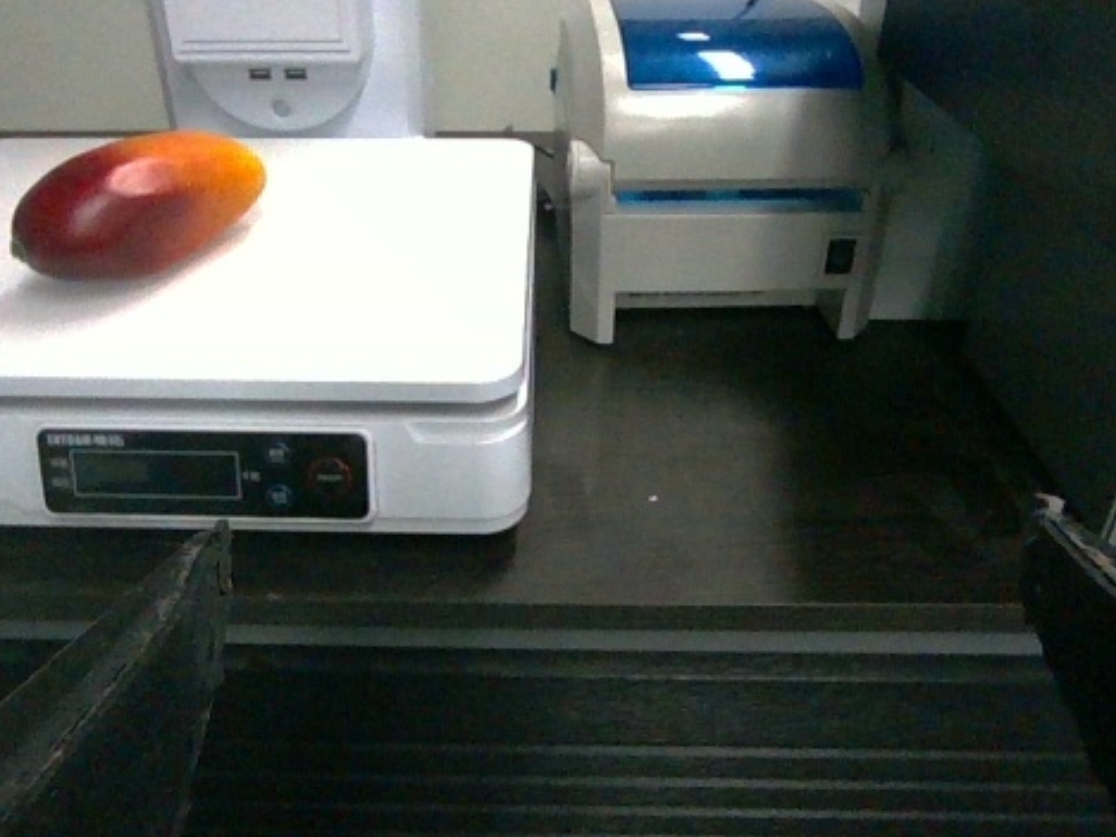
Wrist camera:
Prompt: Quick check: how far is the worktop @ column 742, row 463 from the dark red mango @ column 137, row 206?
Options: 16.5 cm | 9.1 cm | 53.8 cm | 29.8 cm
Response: 29.8 cm

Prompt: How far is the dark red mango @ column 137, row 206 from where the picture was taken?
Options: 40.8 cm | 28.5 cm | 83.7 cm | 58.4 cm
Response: 40.8 cm

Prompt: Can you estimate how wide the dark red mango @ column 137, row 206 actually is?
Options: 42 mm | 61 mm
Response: 61 mm

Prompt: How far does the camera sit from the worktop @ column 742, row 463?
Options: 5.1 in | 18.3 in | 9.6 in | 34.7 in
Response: 18.3 in

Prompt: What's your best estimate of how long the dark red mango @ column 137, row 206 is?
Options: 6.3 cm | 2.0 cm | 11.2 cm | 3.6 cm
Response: 11.2 cm

